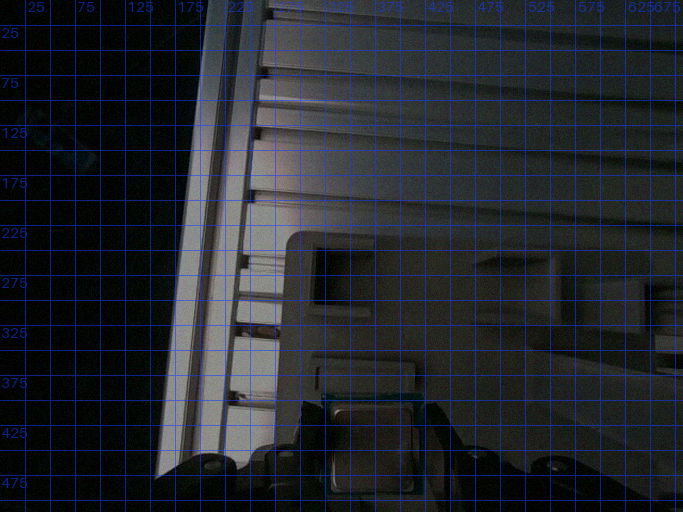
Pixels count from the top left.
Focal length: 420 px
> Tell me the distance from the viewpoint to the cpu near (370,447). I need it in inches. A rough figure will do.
6
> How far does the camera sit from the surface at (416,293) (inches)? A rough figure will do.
10
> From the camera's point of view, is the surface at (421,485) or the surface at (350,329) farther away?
surface at (350,329)
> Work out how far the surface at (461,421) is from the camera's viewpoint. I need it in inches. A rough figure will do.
9
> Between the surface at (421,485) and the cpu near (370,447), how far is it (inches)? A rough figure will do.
1
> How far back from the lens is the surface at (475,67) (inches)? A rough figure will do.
10
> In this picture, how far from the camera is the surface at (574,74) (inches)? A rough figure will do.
10
